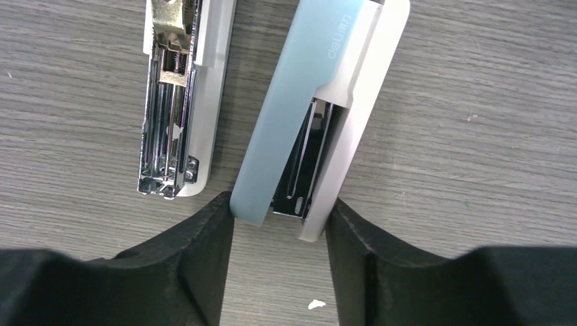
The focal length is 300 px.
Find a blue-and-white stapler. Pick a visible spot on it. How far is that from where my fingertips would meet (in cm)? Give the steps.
Where the fingertips would meet: pixel (279, 202), depth ≈ 14.9 cm
Blue-and-white stapler: pixel (345, 32), depth ≈ 9.7 cm
Forward = object depth - fingertip depth = 9.7 - 14.9 = -5.2 cm
Right of the fingertips ≈ 2.3 cm
Down from the fingertips ≈ -6.3 cm
Total distance = √(forward² + right² + down²) = √((-5.2)² + 2.3² + (-6.3)²) = 8.5 cm
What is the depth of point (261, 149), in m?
0.111
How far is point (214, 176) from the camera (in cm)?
14.7
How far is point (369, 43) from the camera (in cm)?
9.9
